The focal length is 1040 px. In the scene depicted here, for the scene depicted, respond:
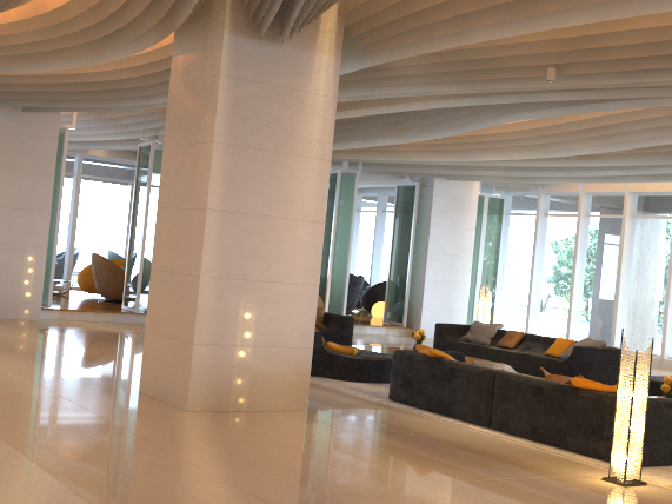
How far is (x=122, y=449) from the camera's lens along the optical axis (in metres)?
7.88

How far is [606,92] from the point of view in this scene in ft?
35.6

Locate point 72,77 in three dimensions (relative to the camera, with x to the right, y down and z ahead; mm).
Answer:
(-3830, -2567, 16005)

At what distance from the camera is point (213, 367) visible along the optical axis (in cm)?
998

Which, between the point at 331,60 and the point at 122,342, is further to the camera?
the point at 122,342

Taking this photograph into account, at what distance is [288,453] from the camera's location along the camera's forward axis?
8150mm

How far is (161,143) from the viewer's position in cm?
2027

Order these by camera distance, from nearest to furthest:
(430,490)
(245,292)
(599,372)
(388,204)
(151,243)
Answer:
(430,490)
(245,292)
(599,372)
(151,243)
(388,204)

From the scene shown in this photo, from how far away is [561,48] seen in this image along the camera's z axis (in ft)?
32.6

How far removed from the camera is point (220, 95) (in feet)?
32.5

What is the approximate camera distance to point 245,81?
10.0 m

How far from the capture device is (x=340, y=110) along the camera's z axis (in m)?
14.7

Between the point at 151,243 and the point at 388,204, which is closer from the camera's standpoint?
the point at 151,243

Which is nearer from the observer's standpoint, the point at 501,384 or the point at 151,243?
the point at 501,384

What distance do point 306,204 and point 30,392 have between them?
3.14 metres

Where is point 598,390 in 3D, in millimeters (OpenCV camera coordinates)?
(2292, 1215, 8943)

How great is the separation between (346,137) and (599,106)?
7286 mm

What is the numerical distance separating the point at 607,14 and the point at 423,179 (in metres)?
15.5

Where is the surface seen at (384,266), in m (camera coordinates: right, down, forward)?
(1.35, 0.41, 29.18)

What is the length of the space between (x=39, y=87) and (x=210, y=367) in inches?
331

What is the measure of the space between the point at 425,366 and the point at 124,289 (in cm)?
1090

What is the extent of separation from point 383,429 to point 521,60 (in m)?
3.96

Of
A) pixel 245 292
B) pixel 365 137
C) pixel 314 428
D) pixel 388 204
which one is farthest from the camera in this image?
pixel 388 204
